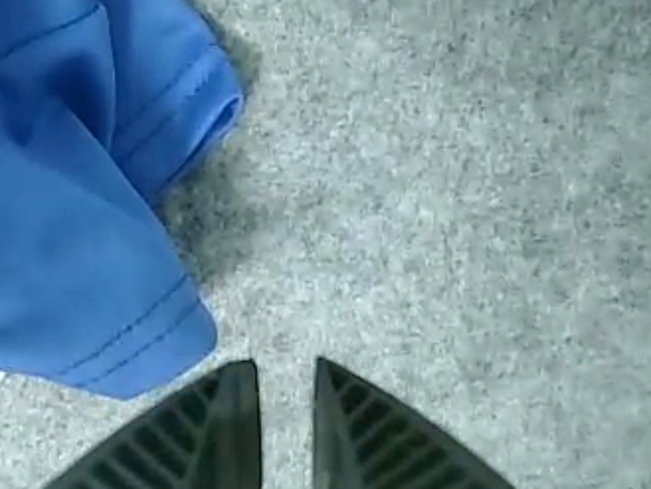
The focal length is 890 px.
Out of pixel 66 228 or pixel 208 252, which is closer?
pixel 66 228

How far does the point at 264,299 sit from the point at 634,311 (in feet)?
0.32

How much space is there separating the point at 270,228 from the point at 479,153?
0.189ft

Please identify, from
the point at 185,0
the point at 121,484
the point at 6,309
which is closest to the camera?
the point at 121,484

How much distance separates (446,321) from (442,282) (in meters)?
0.01

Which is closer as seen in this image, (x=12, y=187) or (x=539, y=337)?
(x=12, y=187)

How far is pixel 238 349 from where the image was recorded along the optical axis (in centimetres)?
24.1

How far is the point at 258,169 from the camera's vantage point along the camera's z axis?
230mm

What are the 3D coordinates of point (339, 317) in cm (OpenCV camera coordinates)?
(0.4, 2.0, 23.9)

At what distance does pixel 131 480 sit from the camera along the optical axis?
0.339 ft

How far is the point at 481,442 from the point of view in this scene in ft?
0.81

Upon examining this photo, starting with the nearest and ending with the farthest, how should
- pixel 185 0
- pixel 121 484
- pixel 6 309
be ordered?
pixel 121 484 → pixel 6 309 → pixel 185 0

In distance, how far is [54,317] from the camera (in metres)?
0.17

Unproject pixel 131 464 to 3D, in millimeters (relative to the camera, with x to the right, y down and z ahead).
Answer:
(-23, 26, 107)

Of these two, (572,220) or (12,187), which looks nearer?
(12,187)

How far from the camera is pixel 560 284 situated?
237mm

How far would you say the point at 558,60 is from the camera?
0.22 metres

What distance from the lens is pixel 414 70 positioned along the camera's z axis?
0.22 meters

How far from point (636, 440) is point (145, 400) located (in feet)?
0.44

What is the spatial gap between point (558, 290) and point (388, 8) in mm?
86

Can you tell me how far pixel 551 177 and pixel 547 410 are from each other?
64 millimetres

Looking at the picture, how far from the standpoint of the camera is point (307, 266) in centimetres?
23.5

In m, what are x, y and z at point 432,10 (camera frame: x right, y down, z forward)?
(0.026, -0.058, 0.221)
